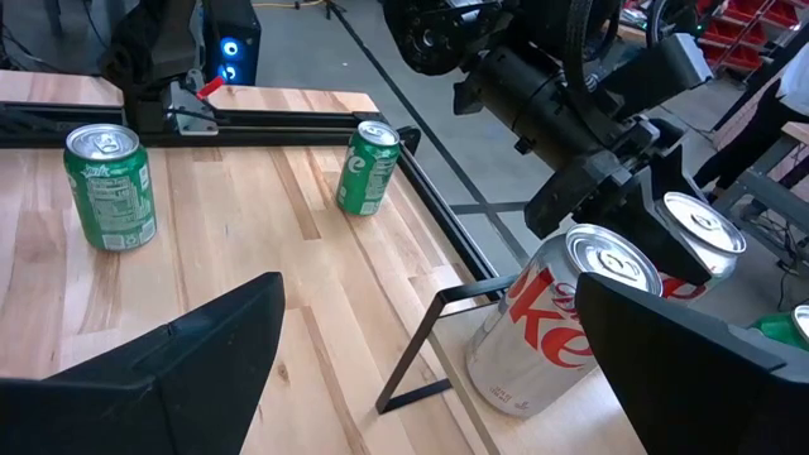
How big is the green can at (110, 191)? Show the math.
Actual span ≈ 12.4 cm
Edge pixels: (101, 124), (118, 250)
Apparent span = √((118 - 101)² + (250 - 124)²) = 127 px
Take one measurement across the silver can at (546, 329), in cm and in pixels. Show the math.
Actual span ≈ 12.6 cm
Edge pixels: (486, 397), (626, 241)
Apparent span = √((626 - 486)² + (397 - 241)²) = 210 px
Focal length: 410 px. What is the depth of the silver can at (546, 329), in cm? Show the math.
Depth = focal length · actual span / apparent span = 410 · 12.6 / 210 = 24.6 cm
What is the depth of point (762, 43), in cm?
497.8
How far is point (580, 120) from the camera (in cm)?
27.3
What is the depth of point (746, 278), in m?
2.373
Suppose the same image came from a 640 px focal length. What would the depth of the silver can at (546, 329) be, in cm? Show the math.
Depth = focal length · actual span / apparent span = 640 · 12.6 / 210 = 38.4 cm
